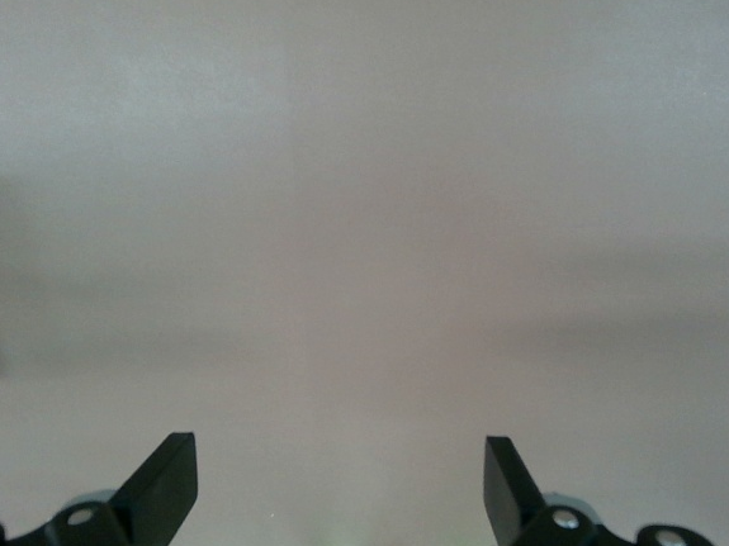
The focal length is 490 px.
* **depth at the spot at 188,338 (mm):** 605
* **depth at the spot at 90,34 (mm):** 525
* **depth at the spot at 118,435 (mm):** 650
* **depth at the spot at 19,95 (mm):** 549
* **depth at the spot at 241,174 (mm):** 548
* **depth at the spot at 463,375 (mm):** 583
